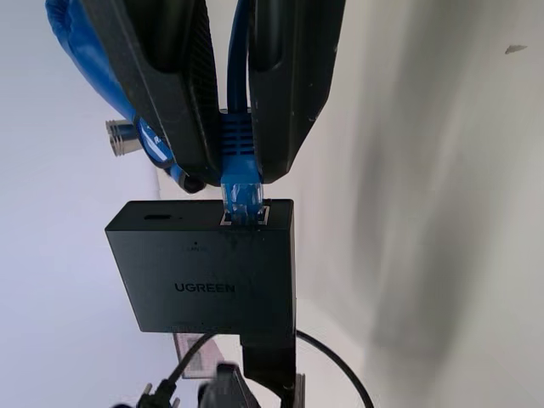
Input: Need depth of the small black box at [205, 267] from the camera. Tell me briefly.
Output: Maybe 4.4 inches.
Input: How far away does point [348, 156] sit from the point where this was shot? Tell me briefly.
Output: Roughly 9.2 inches.
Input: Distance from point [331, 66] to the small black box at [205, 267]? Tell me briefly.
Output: Best guess: 3.0 inches.
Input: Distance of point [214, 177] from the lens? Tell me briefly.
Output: I'd say 3.7 inches.
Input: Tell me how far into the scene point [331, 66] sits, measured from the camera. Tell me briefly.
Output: 2.5 inches from the camera.
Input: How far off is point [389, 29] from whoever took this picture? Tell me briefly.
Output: Somewhere near 7.0 inches.
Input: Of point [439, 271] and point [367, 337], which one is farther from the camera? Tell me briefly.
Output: Point [367, 337] is deeper.
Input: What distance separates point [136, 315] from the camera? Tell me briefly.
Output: Depth: 5.1 inches.
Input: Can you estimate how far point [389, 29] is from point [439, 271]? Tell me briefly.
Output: I'd say 5.4 inches.
